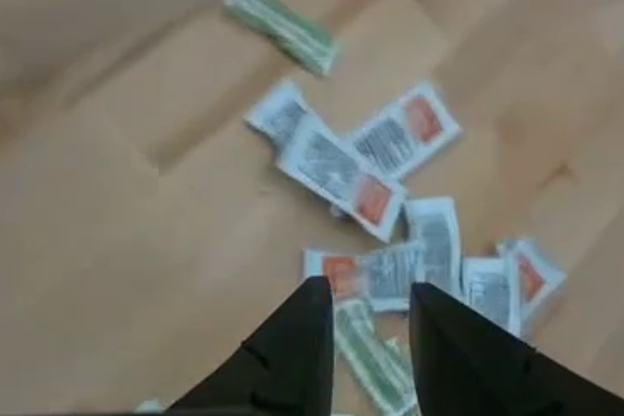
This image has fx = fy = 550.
jaw tips to the white packet located at (x=319, y=161) forward along the tool axis (centimeters) = 14.4
required lateral move for the white packet located at (x=319, y=161) = left
